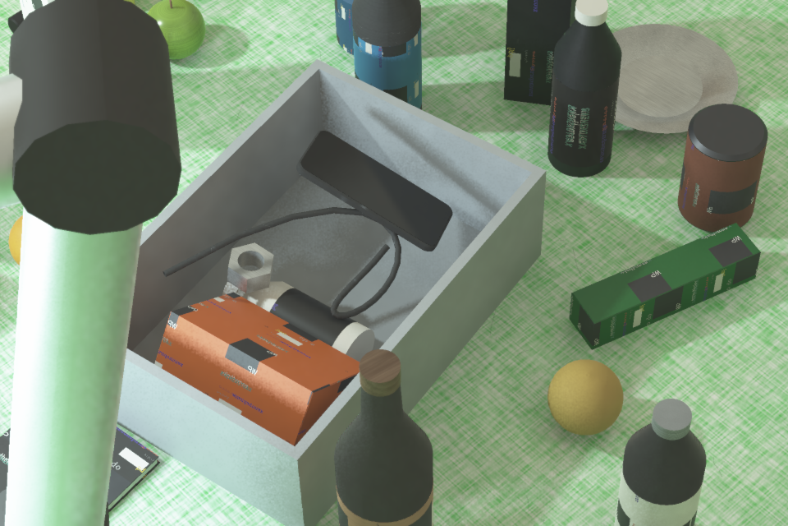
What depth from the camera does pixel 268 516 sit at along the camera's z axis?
162.3cm

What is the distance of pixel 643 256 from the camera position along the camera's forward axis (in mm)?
1801

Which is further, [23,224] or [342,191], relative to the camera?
[342,191]

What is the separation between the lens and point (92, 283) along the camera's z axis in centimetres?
111.9

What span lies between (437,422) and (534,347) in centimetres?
12.3

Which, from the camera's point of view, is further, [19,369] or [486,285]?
[486,285]

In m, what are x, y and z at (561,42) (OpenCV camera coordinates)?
(0.158, -0.208, 1.771)

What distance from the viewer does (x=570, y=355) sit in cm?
172.7

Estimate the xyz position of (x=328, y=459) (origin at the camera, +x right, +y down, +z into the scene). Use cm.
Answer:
(-5.5, 16.5, 157.4)

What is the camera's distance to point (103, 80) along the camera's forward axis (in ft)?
3.327

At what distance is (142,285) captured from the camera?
1.698 meters

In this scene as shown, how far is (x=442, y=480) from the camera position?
1.644 m

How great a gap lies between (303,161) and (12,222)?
0.325 m

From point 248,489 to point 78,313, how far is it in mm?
506

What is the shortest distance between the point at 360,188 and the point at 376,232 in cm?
11.0

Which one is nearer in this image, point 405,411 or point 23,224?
point 23,224

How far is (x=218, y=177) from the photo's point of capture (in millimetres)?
1729
